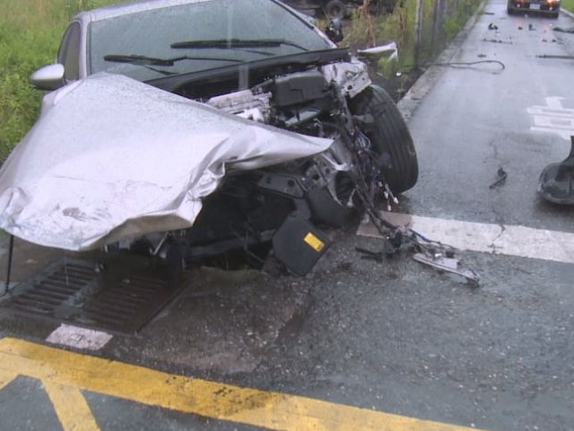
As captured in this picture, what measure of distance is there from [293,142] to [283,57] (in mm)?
1159

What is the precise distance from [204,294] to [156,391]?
0.87 meters

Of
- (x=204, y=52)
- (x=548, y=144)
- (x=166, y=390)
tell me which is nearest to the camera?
(x=166, y=390)

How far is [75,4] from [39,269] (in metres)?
8.78

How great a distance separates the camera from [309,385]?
9.45ft

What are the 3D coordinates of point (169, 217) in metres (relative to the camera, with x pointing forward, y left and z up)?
(2.76, 0.53, -0.01)

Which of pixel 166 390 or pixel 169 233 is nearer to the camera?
pixel 166 390

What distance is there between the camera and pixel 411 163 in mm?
4827

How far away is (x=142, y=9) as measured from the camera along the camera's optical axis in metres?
4.58

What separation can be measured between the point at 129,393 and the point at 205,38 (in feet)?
8.42

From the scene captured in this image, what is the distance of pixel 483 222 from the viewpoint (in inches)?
189

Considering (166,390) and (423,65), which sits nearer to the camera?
(166,390)

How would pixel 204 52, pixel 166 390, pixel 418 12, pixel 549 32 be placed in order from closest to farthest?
pixel 166 390, pixel 204 52, pixel 418 12, pixel 549 32

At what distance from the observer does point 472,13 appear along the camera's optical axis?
22238mm

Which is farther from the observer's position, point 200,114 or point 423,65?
point 423,65

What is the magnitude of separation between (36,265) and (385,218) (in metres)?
2.55

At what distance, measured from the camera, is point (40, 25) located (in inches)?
398

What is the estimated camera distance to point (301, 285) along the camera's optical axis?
3.79 m

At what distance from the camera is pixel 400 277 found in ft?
12.7

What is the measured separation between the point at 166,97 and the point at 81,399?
166cm

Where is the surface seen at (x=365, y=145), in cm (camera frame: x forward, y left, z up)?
(454, -58, 52)

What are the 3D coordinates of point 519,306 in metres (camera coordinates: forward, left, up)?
(3.57, -1.35, -0.53)

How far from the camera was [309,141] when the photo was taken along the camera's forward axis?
11.1ft
